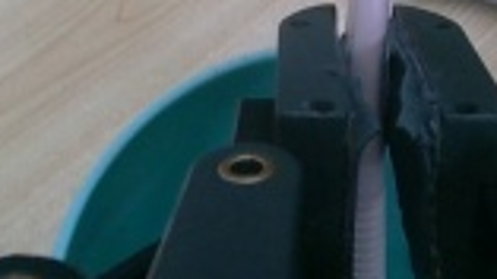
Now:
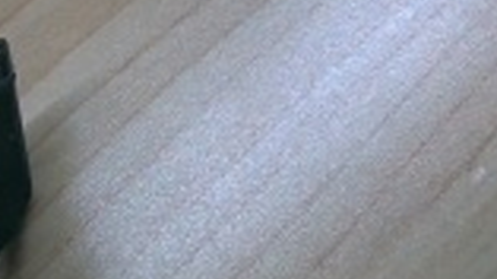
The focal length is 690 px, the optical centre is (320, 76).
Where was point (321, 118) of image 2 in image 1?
out of view
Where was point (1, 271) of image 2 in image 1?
out of view
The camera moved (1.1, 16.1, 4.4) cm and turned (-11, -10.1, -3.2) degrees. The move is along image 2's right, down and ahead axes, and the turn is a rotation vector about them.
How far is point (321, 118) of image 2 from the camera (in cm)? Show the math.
Same point in image 1: out of view, so can't triangulate
Depth ≈ 10.1 cm
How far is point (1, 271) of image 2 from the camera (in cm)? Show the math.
Same point in image 1: out of view, so can't triangulate
Depth ≈ 9.2 cm
